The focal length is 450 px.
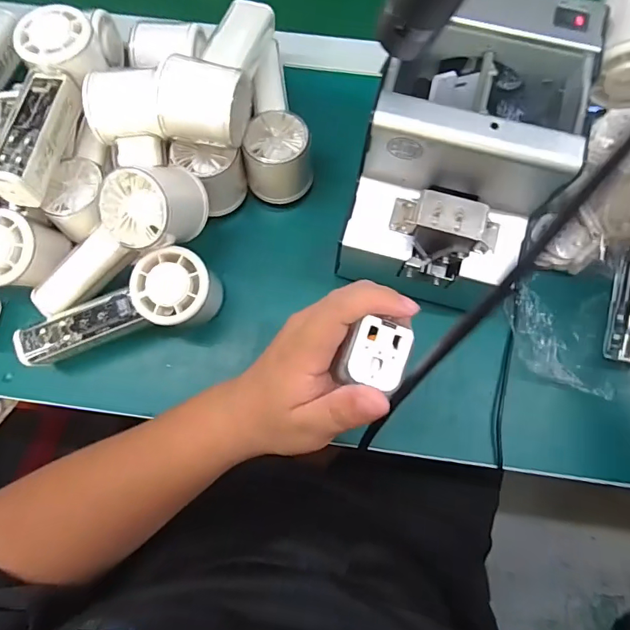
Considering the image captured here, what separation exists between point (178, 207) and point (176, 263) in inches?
1.73

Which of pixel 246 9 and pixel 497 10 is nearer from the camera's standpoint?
pixel 497 10

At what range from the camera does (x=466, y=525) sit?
42.1cm

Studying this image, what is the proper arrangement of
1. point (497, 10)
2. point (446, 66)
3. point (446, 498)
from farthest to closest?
point (446, 498), point (446, 66), point (497, 10)

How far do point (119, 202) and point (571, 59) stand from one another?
1.026 ft

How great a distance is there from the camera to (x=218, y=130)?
31.0 cm

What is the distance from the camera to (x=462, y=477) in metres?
0.432

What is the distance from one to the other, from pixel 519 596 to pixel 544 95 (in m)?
0.997

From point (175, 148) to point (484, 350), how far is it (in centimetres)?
29.8

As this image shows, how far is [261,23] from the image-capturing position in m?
0.366

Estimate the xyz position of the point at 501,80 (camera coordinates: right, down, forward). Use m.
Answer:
(0.133, -0.169, 0.315)

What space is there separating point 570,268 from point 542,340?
0.067 meters

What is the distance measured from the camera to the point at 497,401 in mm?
373

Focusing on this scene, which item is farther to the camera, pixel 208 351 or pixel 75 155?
pixel 208 351

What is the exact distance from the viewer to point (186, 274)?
32.5 cm

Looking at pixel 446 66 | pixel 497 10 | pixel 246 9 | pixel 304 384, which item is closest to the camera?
pixel 304 384

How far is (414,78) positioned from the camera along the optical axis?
0.337m

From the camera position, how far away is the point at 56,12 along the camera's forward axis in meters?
0.326

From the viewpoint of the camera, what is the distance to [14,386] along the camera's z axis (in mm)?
369

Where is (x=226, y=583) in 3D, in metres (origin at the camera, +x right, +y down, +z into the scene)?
(-0.055, 0.165, 0.292)

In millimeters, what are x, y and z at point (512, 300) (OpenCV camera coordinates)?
(166, -14, 385)

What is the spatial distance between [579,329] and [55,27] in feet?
1.576
